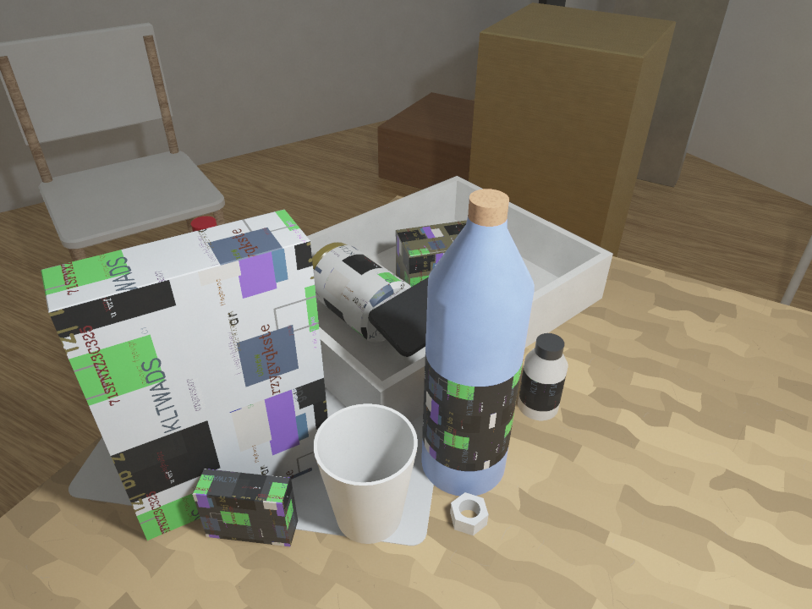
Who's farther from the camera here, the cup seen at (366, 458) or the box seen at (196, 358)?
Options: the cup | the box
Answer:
the cup
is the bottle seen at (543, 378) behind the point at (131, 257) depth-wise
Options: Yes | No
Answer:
Yes
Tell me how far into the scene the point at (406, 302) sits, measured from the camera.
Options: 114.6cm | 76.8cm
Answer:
76.8cm
